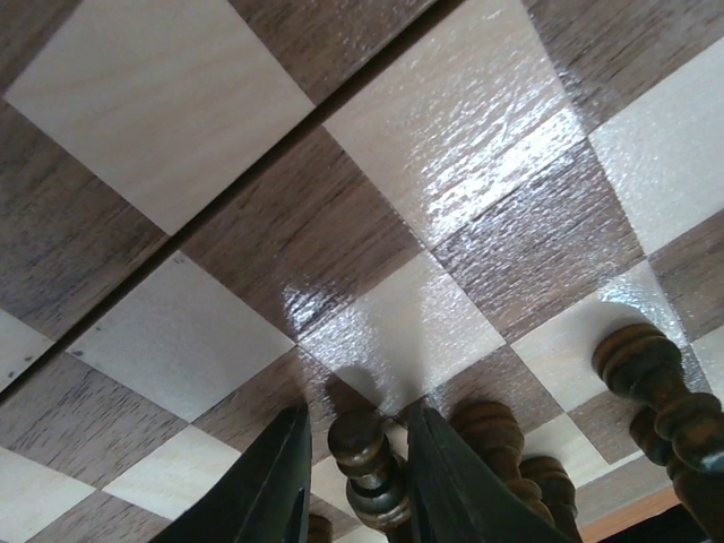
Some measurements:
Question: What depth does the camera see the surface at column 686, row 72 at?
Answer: 66 millimeters

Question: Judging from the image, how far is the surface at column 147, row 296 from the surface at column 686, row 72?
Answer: 92 millimeters

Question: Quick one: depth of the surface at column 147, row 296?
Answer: 75 millimeters

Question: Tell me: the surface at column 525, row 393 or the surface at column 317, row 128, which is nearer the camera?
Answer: the surface at column 317, row 128

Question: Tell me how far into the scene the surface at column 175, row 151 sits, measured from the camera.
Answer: 63 millimeters

